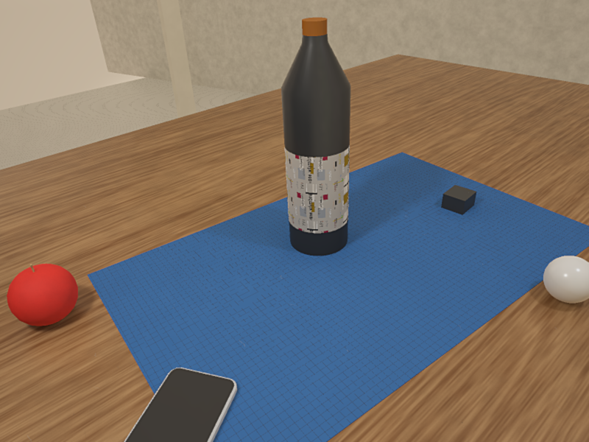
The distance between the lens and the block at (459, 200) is 73.3 centimetres.
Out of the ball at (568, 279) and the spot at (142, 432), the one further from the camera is the ball at (568, 279).
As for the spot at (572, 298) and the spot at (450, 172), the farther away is the spot at (450, 172).
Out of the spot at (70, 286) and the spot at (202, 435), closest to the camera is the spot at (202, 435).
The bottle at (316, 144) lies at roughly 57.2 centimetres from the camera.
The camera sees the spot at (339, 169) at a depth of 60.0 centimetres.
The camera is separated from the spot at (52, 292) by 53.5 centimetres.
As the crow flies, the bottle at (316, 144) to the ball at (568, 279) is 33.5 centimetres.
